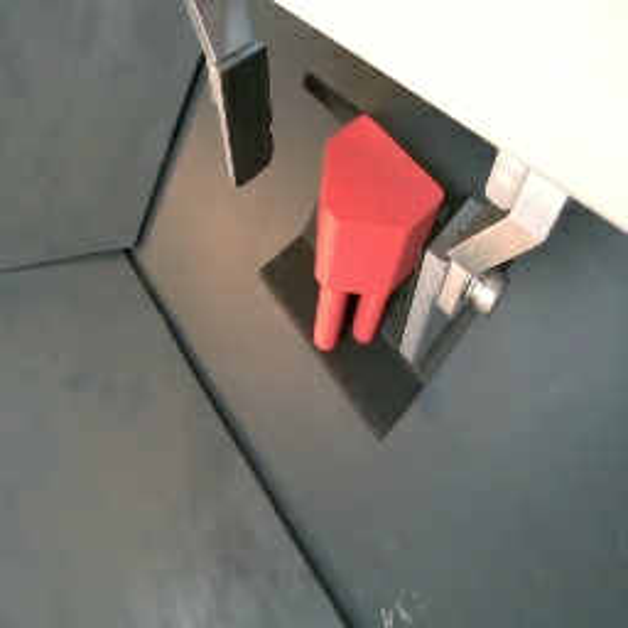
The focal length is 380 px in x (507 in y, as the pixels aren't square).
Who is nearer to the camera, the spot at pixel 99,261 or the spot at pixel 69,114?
The spot at pixel 69,114.
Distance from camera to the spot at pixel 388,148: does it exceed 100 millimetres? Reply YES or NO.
YES.
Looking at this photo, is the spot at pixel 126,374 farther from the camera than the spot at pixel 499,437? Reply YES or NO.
YES.
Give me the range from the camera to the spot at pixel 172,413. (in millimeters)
345 millimetres.
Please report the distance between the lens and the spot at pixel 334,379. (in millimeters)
248 millimetres.
